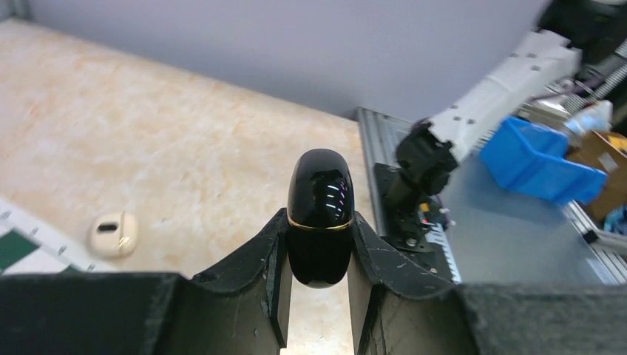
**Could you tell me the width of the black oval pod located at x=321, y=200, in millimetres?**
24

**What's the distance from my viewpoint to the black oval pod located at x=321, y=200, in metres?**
0.111

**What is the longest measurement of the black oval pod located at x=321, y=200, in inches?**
2.1

